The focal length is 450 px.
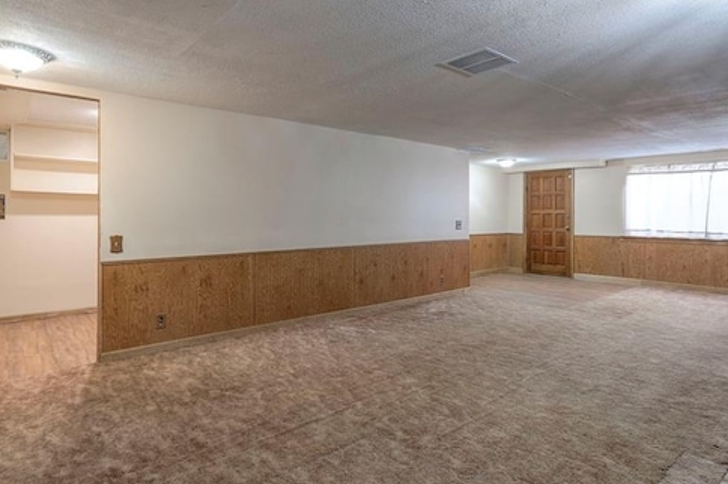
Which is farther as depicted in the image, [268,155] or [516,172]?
[516,172]

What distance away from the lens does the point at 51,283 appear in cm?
599

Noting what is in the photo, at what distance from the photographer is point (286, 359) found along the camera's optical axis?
405 centimetres

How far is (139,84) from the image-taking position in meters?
3.79

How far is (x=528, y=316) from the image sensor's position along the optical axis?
551cm

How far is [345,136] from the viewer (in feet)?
18.7

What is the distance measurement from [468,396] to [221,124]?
349 centimetres

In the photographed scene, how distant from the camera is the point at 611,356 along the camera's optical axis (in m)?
3.90

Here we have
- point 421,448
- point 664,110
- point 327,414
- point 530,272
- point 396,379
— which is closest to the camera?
point 421,448

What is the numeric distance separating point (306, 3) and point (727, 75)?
10.1 feet

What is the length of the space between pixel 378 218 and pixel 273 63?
3.25 m

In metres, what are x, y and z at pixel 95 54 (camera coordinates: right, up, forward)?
(-1.76, 1.24, 3.08)

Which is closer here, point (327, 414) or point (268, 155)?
point (327, 414)

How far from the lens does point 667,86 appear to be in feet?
11.0

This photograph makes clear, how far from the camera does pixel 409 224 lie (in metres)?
6.56

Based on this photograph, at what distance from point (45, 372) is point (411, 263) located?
425 centimetres

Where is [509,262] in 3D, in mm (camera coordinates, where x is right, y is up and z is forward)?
(3232, -439, 9889)

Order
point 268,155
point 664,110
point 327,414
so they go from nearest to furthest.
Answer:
point 327,414 → point 664,110 → point 268,155

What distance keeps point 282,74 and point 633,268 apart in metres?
7.27

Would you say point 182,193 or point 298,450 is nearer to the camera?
point 298,450

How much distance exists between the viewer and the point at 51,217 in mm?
5982

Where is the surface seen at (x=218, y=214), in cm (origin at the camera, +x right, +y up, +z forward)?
(-147, 30, 477)

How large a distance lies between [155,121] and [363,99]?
1938mm
